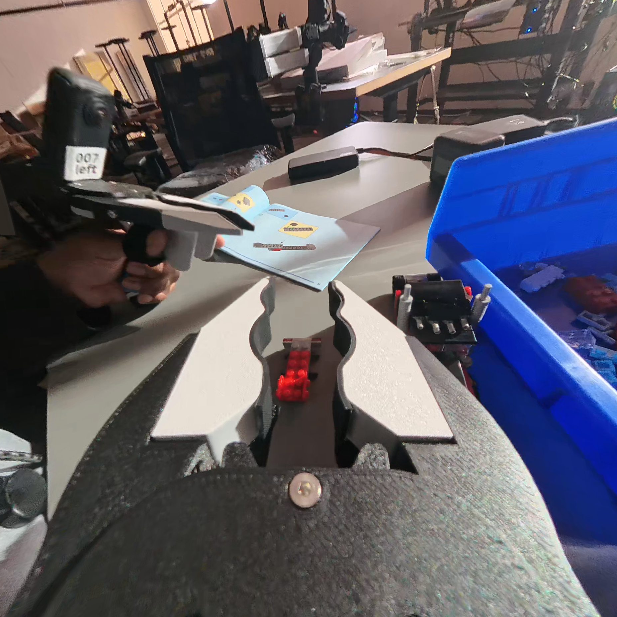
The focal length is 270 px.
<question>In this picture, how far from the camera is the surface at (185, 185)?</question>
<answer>0.948 m</answer>
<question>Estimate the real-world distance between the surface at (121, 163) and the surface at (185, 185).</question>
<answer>2.601 m</answer>
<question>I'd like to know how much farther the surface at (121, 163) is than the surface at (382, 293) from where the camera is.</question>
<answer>2.510 m</answer>
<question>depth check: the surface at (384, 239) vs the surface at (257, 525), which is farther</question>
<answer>The surface at (384, 239)</answer>
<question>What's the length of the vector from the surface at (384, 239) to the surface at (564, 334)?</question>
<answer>0.183 m</answer>
